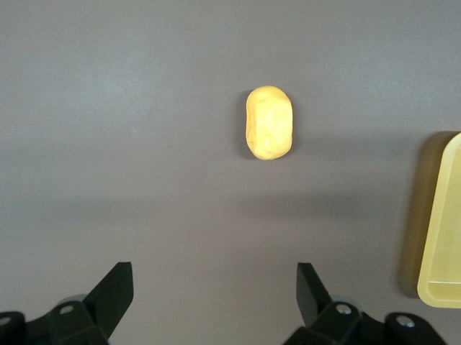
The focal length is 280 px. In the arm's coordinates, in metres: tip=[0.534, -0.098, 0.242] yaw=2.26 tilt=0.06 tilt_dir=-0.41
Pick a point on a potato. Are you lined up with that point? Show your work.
Potato: pixel (269, 121)
Where the gripper would land: (234, 199)
Gap right in the image ≈ 0.045 m
Gap up in the image ≈ 0.105 m
Image right, in the arm's axes = (cos(yaw), sin(yaw)) = (cos(2.26), sin(2.26)) = (-0.636, 0.772)
Image up, in the arm's axes = (-sin(yaw), cos(yaw)) = (-0.772, -0.636)
Move = gap right × image right + gap up × image up = 0.045 × (-0.636, 0.772) + 0.105 × (-0.772, -0.636) = (-0.110, -0.032) m
Target = tip + move = (0.534, -0.098) + (-0.110, -0.032) = (0.424, -0.130) m
Distance to move = √((-0.110)² + (-0.032)²) = 0.115 m
Lined up (within 0.02 m)? 0.115 ≥ 0.02, so no
